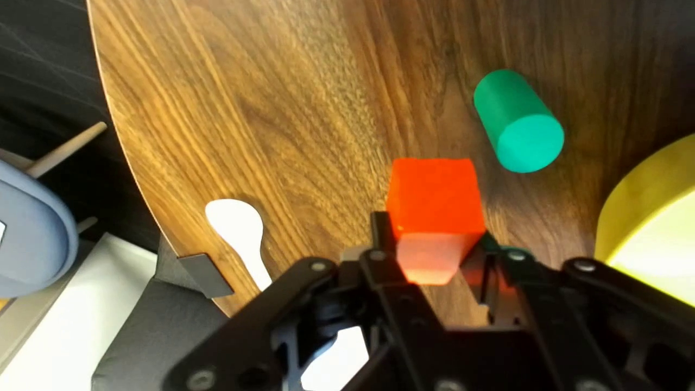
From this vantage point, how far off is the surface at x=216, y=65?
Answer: Roughly 22.7 centimetres from the viewpoint.
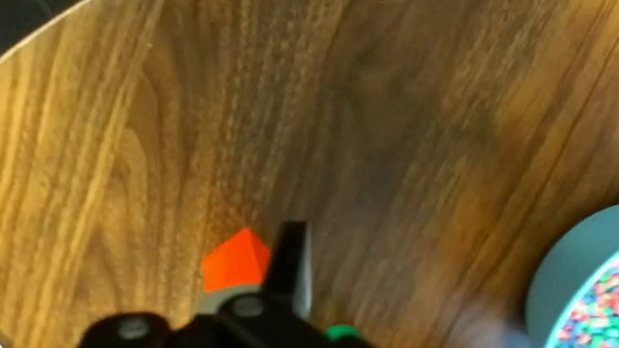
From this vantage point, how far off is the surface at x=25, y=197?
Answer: Roughly 30.2 centimetres from the viewpoint.
